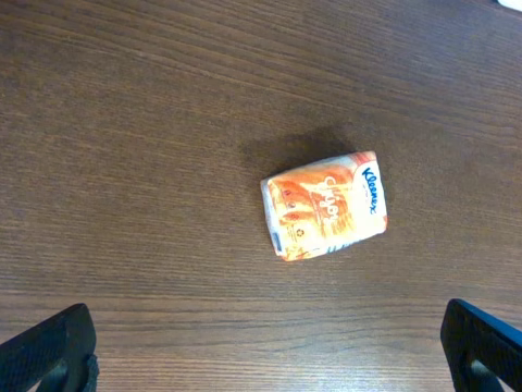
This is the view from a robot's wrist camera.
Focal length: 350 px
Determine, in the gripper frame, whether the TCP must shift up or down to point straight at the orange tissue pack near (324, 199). down
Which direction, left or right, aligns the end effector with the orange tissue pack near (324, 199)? right
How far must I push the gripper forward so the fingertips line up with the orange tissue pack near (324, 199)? around 12.1 cm
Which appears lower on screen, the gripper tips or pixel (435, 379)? pixel (435, 379)
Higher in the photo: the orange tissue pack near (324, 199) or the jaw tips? the orange tissue pack near (324, 199)
